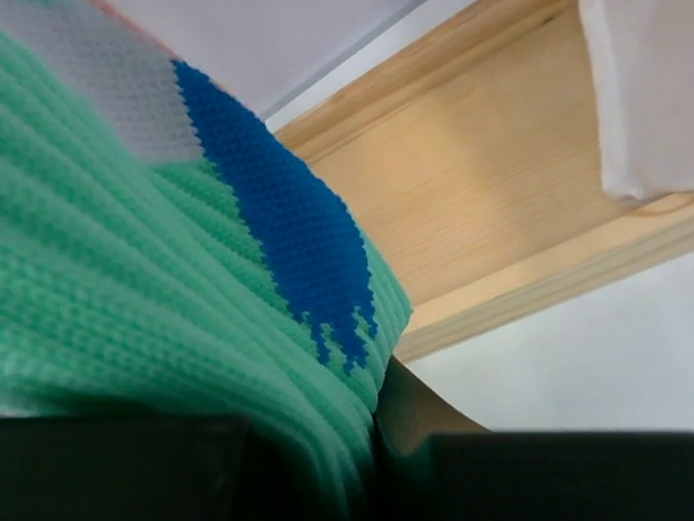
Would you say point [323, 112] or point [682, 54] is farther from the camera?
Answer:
Point [323, 112].
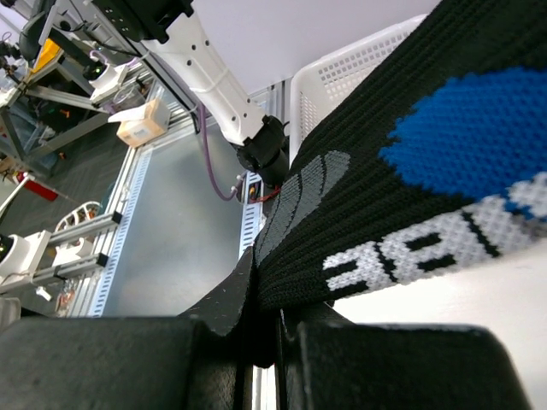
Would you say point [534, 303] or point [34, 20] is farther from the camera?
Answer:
Point [34, 20].
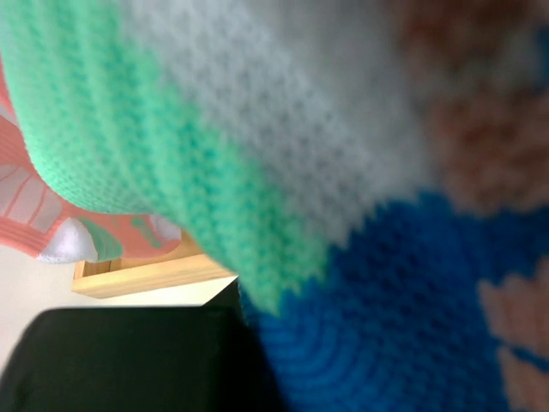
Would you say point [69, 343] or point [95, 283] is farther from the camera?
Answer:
Point [95, 283].
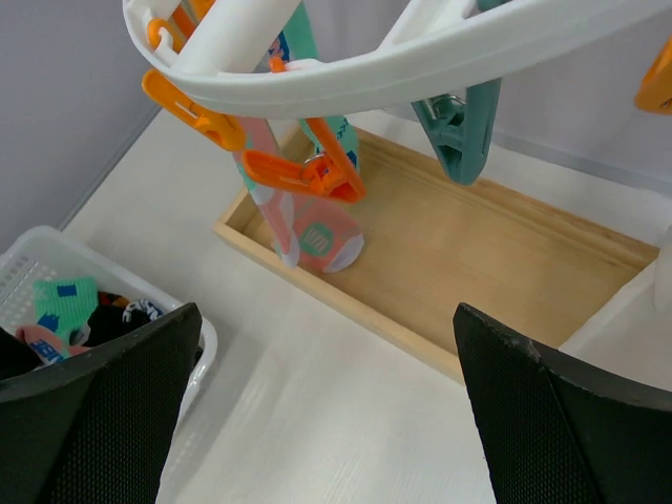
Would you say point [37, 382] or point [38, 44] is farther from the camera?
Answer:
Point [38, 44].
